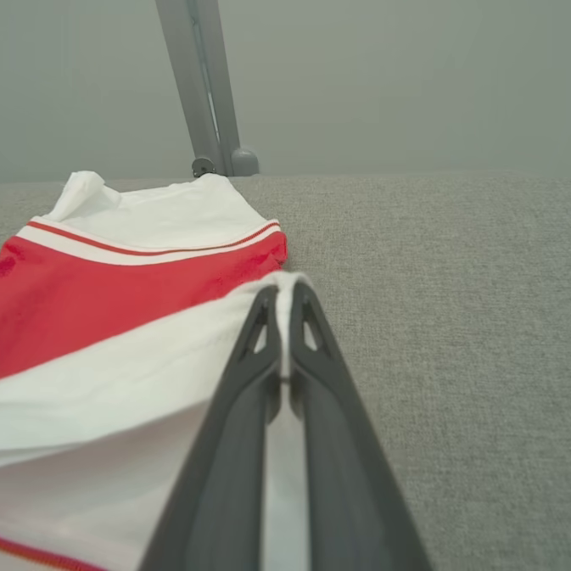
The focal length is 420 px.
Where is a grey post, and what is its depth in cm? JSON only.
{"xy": [198, 63], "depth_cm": 56.0}
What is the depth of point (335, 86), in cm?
56.3
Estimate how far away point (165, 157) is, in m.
0.656
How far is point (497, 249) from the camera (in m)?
0.228
